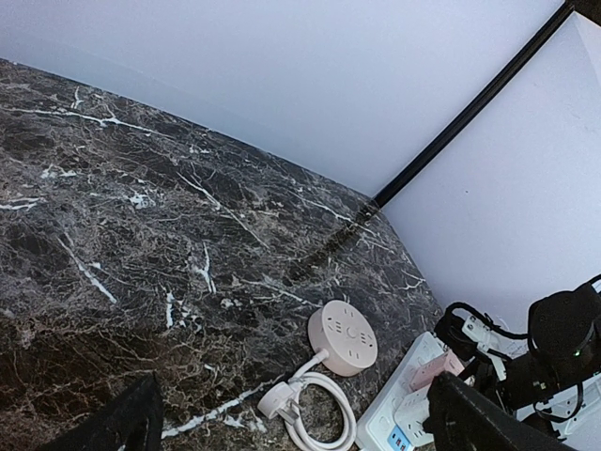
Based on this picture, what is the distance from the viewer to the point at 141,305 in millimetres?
270

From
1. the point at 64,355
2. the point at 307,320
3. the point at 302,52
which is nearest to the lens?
the point at 64,355

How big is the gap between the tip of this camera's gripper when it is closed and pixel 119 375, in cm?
19.6

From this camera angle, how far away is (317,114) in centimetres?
69.2

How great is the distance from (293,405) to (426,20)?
0.753m

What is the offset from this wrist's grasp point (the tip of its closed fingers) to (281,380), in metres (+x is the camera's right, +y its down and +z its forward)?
(-0.014, 0.107, 0.221)

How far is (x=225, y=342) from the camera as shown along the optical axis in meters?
0.304

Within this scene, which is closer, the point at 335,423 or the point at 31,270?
the point at 31,270

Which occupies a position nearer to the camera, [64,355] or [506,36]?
[64,355]

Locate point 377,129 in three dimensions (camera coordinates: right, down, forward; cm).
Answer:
(21.6, -25.0, 78.3)

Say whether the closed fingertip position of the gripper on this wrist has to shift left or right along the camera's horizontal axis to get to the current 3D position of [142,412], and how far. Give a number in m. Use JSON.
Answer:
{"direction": "left", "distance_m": 0.046}

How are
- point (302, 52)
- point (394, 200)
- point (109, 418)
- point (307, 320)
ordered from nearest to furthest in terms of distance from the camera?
point (109, 418) < point (307, 320) < point (302, 52) < point (394, 200)

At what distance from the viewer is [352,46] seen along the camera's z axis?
0.582 m

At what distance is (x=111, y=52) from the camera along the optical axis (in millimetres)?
427

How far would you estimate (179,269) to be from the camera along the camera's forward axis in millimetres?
328

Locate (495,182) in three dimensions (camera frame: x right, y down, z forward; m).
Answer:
(0.551, -0.120, 0.753)

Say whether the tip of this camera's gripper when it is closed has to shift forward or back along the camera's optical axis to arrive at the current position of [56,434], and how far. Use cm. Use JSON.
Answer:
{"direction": "forward", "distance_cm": 5.6}

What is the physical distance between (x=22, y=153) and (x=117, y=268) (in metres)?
0.183

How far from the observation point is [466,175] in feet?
2.706

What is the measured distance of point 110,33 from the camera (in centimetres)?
40.2

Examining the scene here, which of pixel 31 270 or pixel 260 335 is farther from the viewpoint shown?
pixel 260 335

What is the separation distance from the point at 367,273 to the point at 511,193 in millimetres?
485

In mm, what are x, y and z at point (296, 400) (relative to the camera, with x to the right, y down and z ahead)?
(4, 170, 286)

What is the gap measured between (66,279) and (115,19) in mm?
419

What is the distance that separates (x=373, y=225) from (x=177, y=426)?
66.6 centimetres

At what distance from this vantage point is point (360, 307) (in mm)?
503

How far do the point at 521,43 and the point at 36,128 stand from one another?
3.781 feet
